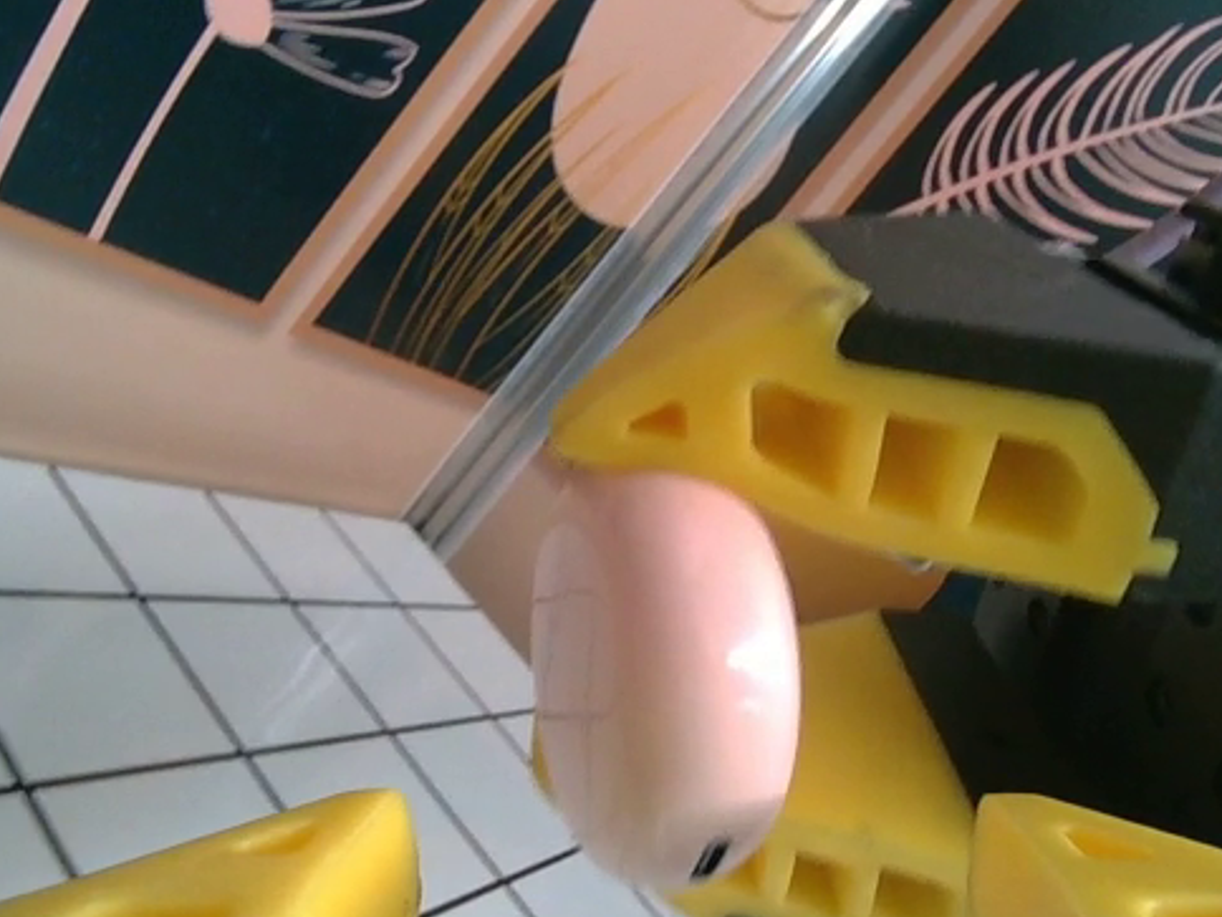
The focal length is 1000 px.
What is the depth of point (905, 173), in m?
0.749
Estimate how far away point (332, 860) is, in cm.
8.0
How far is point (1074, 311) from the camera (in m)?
0.100
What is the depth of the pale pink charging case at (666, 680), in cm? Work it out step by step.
Real size ≈ 4.3 cm
Endpoints: (666, 476), (666, 887)
Size in the image = 887 - 476 = 411 px
Distance from the camera = focal length * real size / size in the image = 1000 * 4.3 / 411 = 10.5 cm
